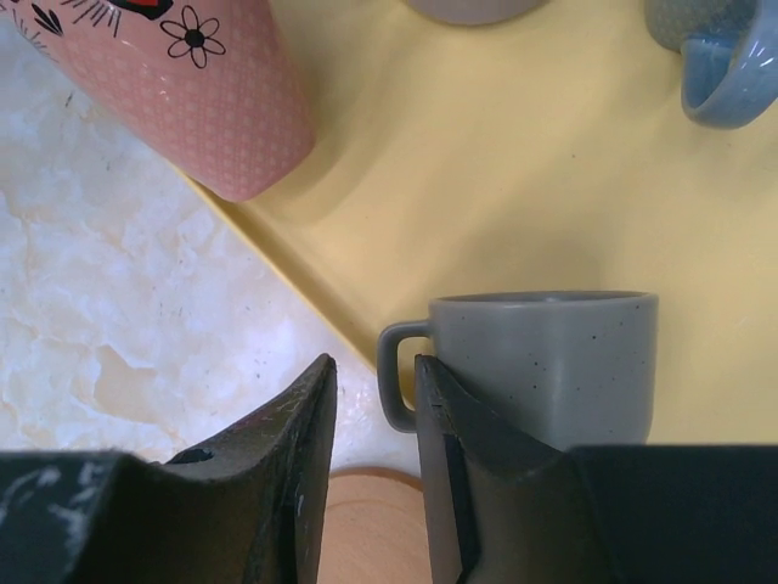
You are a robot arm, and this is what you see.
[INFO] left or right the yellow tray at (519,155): right
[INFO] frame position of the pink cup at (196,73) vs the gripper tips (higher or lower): higher
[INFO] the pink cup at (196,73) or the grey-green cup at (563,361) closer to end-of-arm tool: grey-green cup
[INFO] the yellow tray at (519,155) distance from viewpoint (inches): 7.2
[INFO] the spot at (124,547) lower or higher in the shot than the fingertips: lower
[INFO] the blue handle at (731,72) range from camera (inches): 4.4
